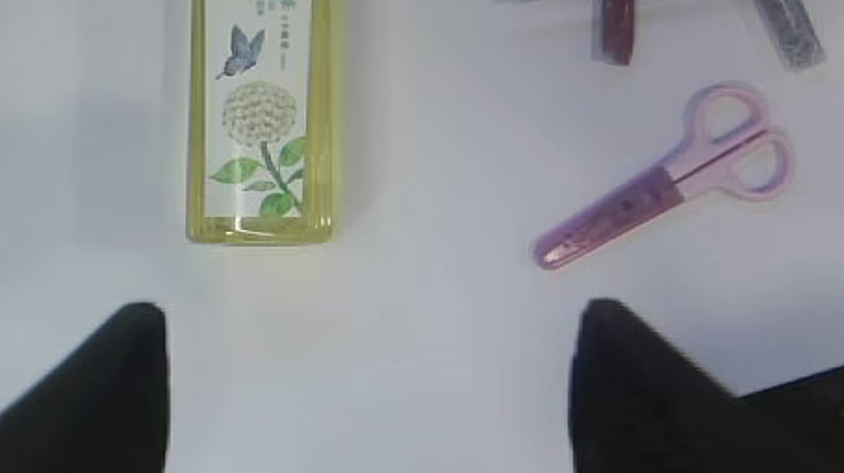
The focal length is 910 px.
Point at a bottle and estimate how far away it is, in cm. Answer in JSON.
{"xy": [264, 25], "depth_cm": 35.5}
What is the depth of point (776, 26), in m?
0.414
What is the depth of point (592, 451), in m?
0.110
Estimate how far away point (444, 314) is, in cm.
39.8
